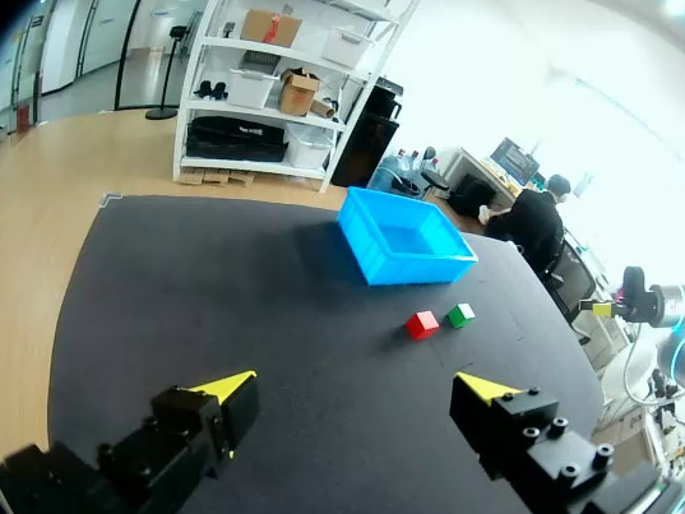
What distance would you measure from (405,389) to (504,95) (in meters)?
3.258

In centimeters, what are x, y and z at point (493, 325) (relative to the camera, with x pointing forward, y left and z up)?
(45.6, -29.6, -13.1)

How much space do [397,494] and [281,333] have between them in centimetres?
22.4

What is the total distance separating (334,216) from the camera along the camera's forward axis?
1.655 feet

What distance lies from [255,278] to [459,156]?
2.858 m

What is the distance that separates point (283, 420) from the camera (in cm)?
22.2

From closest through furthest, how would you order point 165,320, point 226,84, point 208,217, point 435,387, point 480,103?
point 165,320
point 435,387
point 208,217
point 226,84
point 480,103

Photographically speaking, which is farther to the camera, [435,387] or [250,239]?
[250,239]

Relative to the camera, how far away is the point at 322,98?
174.8 cm

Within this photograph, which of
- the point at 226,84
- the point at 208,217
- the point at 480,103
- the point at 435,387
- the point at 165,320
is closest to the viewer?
the point at 165,320

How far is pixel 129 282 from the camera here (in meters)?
0.250

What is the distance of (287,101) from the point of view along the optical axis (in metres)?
1.404

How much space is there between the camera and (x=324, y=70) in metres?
1.678

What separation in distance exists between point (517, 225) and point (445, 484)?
1959 millimetres

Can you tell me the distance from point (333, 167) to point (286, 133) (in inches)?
17.78

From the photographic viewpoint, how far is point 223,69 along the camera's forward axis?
127.8 cm

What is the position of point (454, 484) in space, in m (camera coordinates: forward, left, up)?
(0.210, -0.131, -0.265)

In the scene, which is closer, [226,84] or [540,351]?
[540,351]

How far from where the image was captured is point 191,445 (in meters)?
0.051

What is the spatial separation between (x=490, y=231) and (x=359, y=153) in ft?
3.938

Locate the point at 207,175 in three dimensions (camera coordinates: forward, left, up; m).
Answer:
(1.574, 0.899, 0.557)

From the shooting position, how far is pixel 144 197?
35.3cm

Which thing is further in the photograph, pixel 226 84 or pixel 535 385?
pixel 226 84
